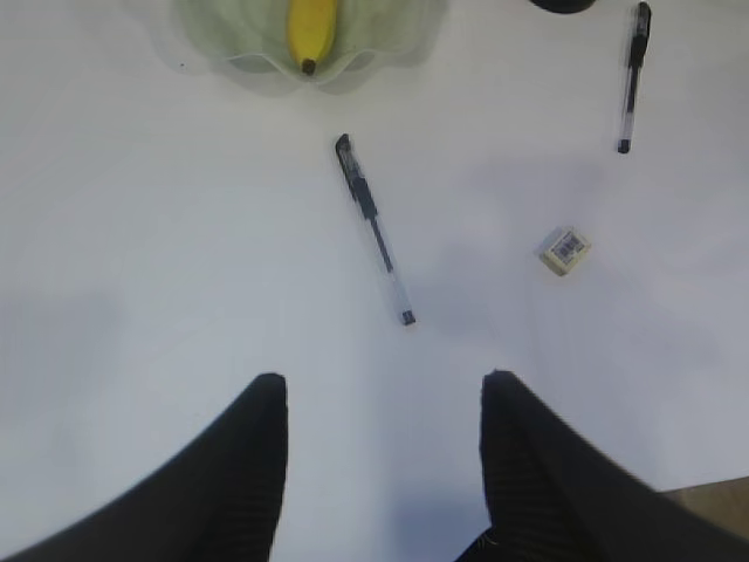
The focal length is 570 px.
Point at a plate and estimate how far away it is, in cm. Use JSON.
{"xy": [386, 48], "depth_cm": 46.5}
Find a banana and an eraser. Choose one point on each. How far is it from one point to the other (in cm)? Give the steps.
Banana: at (310, 28), depth: about 41.3 cm
Eraser: at (564, 248), depth: about 42.5 cm
Difference across the image: about 24.3 cm
Depth difference = 42.5 - 41.3 = 1.2 cm
Straight-line distance = sqrt(difference across the image^2 + depth difference^2) = sqrt(24.3^2 + 1.2^2) = 24.3 cm
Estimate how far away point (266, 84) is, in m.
0.446
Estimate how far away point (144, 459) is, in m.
0.361
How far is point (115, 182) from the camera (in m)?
0.409
